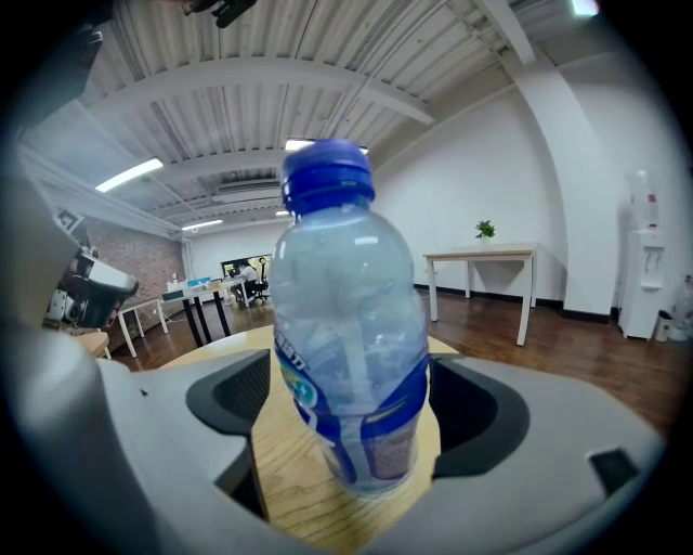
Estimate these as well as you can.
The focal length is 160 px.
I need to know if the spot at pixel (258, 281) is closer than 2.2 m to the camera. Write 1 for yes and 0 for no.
0

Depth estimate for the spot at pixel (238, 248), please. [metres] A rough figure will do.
Its depth is about 4.5 m.

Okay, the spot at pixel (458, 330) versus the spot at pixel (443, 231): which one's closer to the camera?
The spot at pixel (458, 330), it seems.

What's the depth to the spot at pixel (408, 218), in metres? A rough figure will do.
Maybe 2.7 m.

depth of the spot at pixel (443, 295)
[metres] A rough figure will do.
About 2.3 m from the camera.

